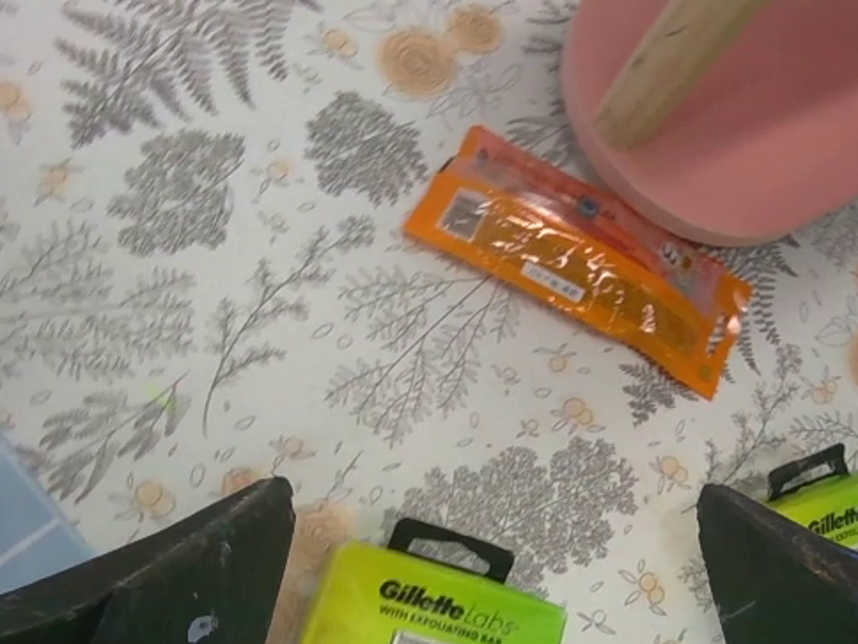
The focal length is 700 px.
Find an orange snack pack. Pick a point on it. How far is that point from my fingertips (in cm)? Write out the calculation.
Where the fingertips would meet: pixel (493, 498), depth: about 14.9 cm
Orange snack pack: pixel (504, 212), depth: about 34.8 cm
Ahead = object depth - fingertip depth = 34.8 - 14.9 = 19.9 cm
Right of the fingertips: about 0.3 cm
Down from the fingertips: about -11.9 cm
Total distance = sqrt(ahead^2 + right^2 + down^2) = sqrt(19.9^2 + 0.3^2 + (-11.9)^2) = 23.2 cm
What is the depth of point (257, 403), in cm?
31.8
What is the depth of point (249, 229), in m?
0.329
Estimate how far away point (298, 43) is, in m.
0.350
